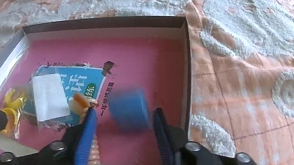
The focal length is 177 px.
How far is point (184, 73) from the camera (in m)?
0.189
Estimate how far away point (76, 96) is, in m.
0.182
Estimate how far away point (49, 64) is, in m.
0.261
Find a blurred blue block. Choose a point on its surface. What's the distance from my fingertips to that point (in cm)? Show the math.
Where the fingertips would meet: at (126, 117), depth ≈ 12.9 cm
Blurred blue block: at (130, 110), depth ≈ 15.6 cm
Ahead = object depth - fingertip depth = 15.6 - 12.9 = 2.7 cm
Right of the fingertips ≈ 0.4 cm
Down from the fingertips ≈ 0.1 cm
Total distance = sqrt(ahead^2 + right^2 + down^2) = sqrt(2.7^2 + 0.4^2 + 0.1^2) = 2.7 cm
